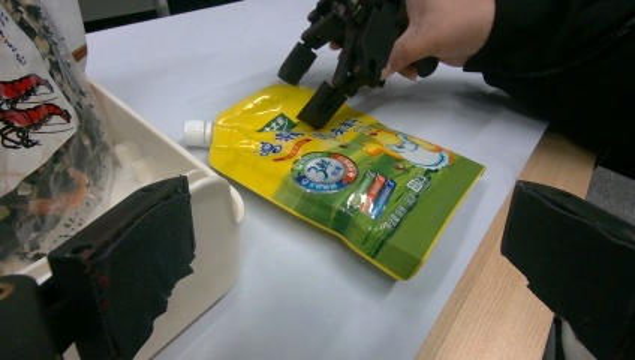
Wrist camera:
Report the depth value at the pouch at (x=352, y=180). No need to be exact.
198 millimetres.
Report the depth value at pixel (x=289, y=90). No need to be exact.
295 millimetres.
depth check: pixel (x=604, y=185) vs pixel (x=163, y=105), which is farther
Pixel (x=604, y=185).
Tell me the distance between pixel (x=163, y=105) and the pouch at (x=352, y=180). No need to be exact.
206 millimetres.
What's nearer the camera in this picture, pixel (x=352, y=177) or pixel (x=190, y=140)?
Pixel (x=352, y=177).
Report the depth value at pixel (x=613, y=63). No need to be exact.
260 millimetres.
